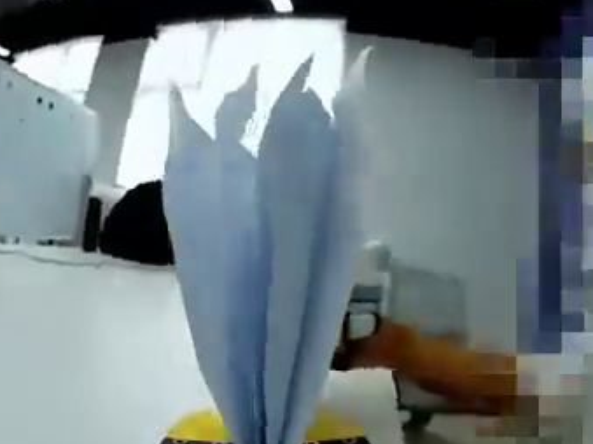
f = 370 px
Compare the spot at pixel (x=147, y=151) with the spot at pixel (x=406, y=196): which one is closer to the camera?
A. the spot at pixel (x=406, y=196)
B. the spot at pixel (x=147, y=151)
A. the spot at pixel (x=406, y=196)
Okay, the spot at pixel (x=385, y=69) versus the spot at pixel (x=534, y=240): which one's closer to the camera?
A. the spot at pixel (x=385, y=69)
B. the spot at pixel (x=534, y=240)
B. the spot at pixel (x=534, y=240)
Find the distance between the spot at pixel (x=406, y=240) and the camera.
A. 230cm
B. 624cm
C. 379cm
A. 230cm
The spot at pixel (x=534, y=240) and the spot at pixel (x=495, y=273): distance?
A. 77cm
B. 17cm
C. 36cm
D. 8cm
C. 36cm
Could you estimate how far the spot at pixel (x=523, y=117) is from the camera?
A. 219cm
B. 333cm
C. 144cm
A. 219cm
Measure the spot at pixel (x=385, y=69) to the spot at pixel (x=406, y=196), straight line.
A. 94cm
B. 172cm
A. 94cm
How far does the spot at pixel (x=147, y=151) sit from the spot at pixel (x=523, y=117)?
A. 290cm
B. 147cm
A. 290cm
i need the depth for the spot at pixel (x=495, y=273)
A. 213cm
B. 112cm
A. 213cm
